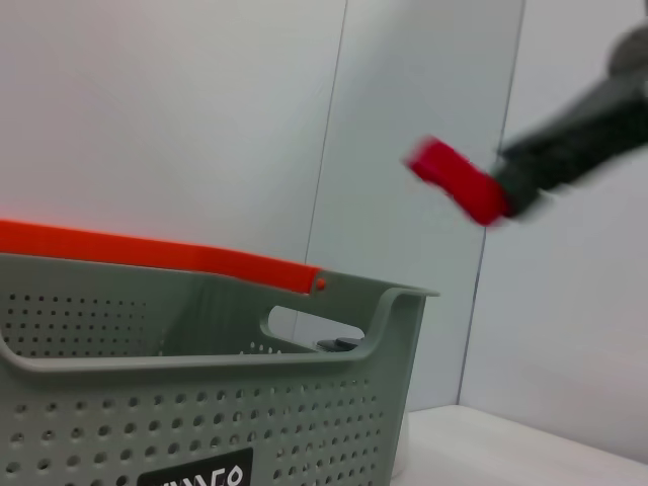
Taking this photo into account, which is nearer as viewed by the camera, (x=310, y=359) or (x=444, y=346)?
(x=310, y=359)

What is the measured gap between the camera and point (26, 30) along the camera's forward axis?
1.435 ft

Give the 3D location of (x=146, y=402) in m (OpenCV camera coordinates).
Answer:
(-0.067, 0.061, 0.243)

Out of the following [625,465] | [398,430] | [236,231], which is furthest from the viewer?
[625,465]

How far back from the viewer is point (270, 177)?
61.5cm

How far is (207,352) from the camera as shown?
20.90 inches

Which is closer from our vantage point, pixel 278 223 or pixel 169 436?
pixel 169 436

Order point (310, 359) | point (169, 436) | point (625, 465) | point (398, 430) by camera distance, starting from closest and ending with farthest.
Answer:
point (169, 436), point (310, 359), point (398, 430), point (625, 465)

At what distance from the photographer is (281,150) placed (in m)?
0.621

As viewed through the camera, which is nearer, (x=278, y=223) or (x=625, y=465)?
(x=278, y=223)

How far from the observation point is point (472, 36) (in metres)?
0.834

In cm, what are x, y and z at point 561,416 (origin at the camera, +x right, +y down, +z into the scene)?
(33.8, 23.5, 86.3)

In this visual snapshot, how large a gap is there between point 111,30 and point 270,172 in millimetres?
198

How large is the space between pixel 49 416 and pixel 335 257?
1.640ft

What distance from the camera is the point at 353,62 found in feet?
2.220

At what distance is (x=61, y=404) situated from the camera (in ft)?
0.721

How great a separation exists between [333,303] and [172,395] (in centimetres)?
22.8

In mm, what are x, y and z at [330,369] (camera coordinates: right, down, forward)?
(7, 63, 316)

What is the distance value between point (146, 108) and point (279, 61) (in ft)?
0.505

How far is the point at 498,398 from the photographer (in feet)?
3.014

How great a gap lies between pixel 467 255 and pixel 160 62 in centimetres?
55.7

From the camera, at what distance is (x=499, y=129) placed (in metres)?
0.924

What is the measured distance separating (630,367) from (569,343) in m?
0.080
